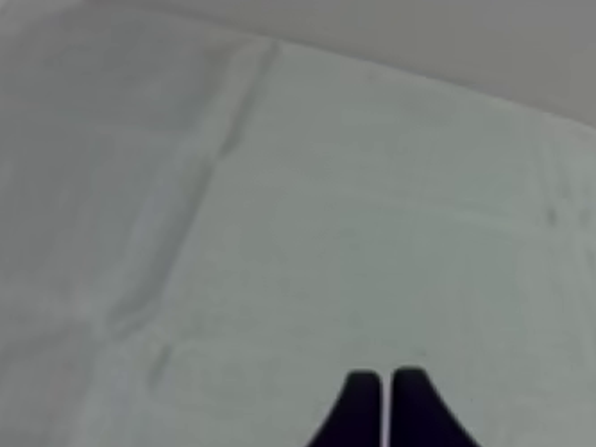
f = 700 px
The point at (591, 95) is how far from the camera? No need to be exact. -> Roughly 26in from the viewpoint.
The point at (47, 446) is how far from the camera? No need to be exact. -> Roughly 12in from the viewpoint.
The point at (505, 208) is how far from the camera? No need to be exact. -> Roughly 21in from the viewpoint.
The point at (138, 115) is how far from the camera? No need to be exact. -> Roughly 20in from the viewpoint.
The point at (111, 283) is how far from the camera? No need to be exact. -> Roughly 15in from the viewpoint.
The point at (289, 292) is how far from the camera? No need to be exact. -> Roughly 16in from the viewpoint.
